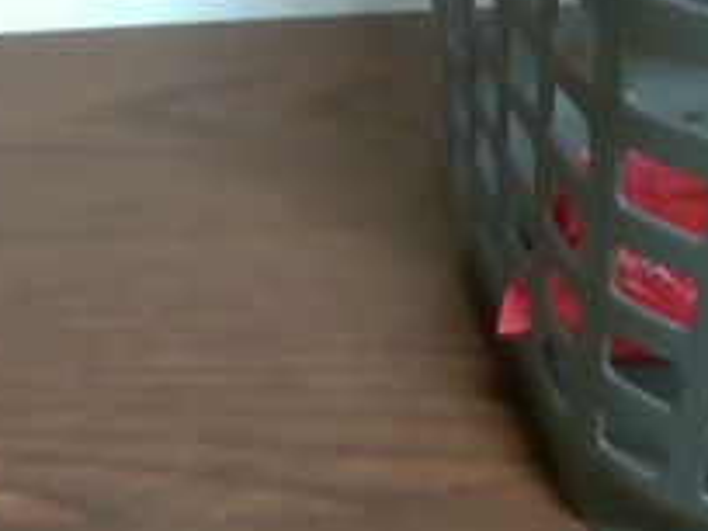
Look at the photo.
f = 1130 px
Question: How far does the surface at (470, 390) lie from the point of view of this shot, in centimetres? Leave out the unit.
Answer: 36.3

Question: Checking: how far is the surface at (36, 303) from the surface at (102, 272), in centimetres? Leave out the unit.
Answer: 2.9

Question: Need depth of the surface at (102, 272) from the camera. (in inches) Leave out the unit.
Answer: 16.1

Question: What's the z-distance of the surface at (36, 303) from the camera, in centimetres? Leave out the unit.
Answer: 39.0

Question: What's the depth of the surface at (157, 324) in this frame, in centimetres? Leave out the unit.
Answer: 38.3

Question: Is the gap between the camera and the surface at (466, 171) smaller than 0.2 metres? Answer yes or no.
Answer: no

